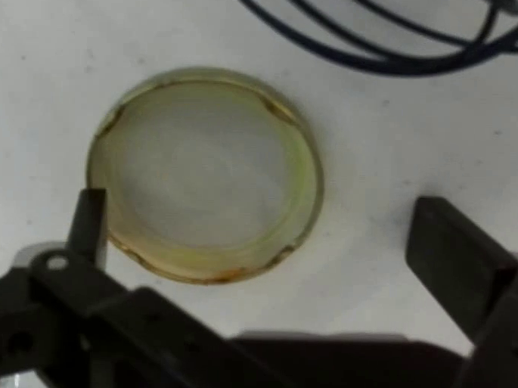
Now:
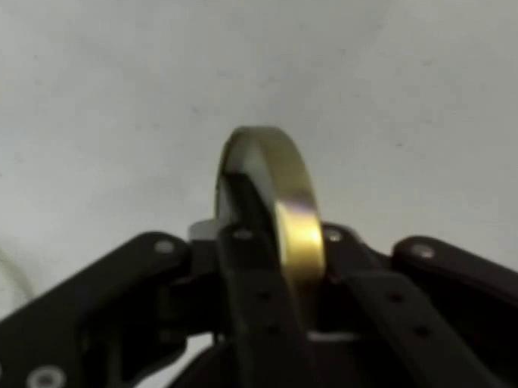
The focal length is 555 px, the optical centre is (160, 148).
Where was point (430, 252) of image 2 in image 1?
on the gripper
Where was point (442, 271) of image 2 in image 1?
on the gripper
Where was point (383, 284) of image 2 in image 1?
on the gripper
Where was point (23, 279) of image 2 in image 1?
out of view
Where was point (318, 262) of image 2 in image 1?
on the gripper
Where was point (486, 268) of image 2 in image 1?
on the gripper
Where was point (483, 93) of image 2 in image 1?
out of view
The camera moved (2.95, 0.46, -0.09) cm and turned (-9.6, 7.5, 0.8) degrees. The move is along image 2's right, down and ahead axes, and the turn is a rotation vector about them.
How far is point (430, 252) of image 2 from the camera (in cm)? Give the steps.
Match in image 1: it moves with the camera, so can't triangulate
Depth ≈ 11.9 cm
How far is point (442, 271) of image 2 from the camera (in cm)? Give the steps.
Match in image 1: it moves with the camera, so can't triangulate
Depth ≈ 11.4 cm
